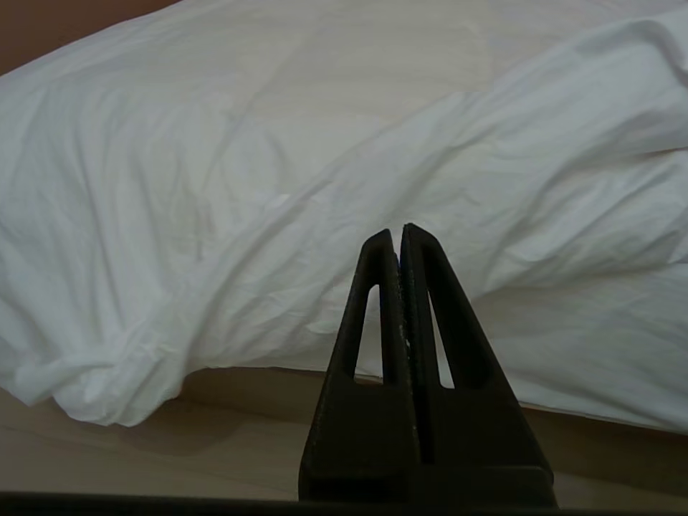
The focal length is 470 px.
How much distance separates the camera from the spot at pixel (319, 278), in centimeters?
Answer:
I'd estimate 39.5 cm.
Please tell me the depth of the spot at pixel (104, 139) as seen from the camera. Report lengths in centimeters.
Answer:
It's roughly 56.4 cm from the lens.
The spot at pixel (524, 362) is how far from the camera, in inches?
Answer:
About 21.1 in from the camera.
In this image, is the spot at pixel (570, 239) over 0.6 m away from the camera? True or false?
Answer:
false
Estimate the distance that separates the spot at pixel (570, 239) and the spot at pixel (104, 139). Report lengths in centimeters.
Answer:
Just about 52.1 cm.
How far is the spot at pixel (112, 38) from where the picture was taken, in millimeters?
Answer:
Roughly 810 mm.
